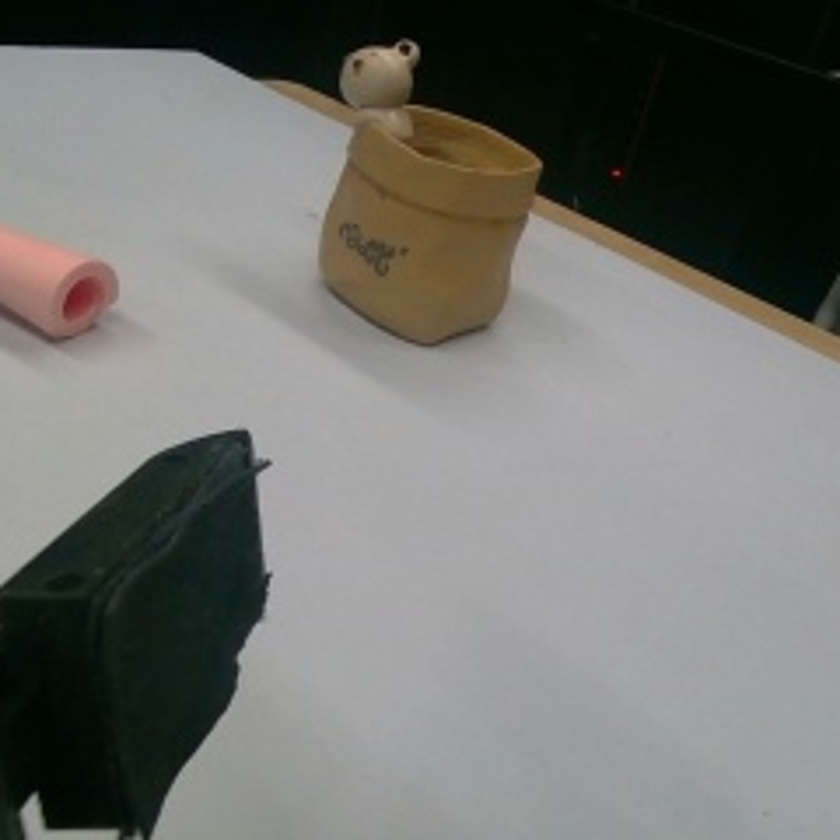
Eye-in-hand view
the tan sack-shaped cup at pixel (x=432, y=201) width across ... 76 mm
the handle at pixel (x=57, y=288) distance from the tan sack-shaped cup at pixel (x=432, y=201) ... 130 mm
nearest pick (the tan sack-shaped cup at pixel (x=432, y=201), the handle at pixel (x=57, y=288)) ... the handle
